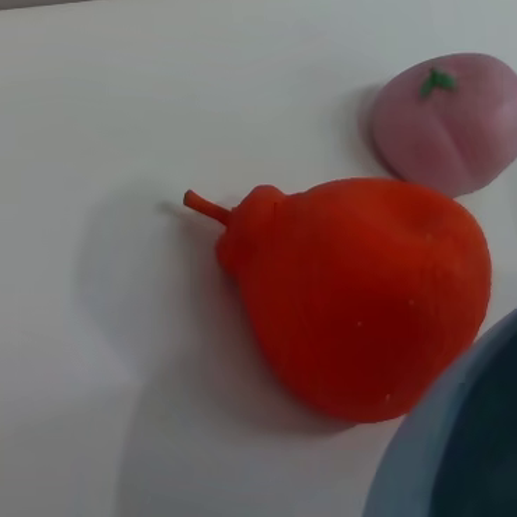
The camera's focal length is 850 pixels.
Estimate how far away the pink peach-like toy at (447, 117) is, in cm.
36.4
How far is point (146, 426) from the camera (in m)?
0.267
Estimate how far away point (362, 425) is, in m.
0.296
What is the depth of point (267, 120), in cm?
36.8
